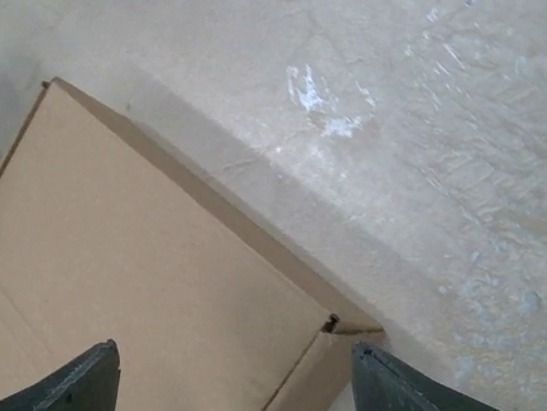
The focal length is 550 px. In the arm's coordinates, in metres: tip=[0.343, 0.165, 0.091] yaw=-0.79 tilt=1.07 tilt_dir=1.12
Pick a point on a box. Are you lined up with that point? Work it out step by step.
Box: pixel (108, 252)
Spot straight below the gripper: (286, 374)
Gap right in the image ≈ -0.076 m
Gap up in the image ≈ 0.047 m
Image right, in the arm's axes = (cos(yaw), sin(yaw)) = (cos(-0.79), sin(-0.79)) = (0.704, -0.710)
Image up, in the arm's axes = (-sin(yaw), cos(yaw)) = (0.710, 0.704)
Move = gap right · image right + gap up · image up = -0.076 · (0.704, -0.710) + 0.047 · (0.710, 0.704) = (-0.020, 0.087) m
Goal = tip + move = (0.343, 0.165) + (-0.020, 0.087) = (0.323, 0.252) m
Distance to move = √((-0.020)² + 0.087²) = 0.089 m
Lined up (within 0.02 m)? 0.089 ≥ 0.02, so no
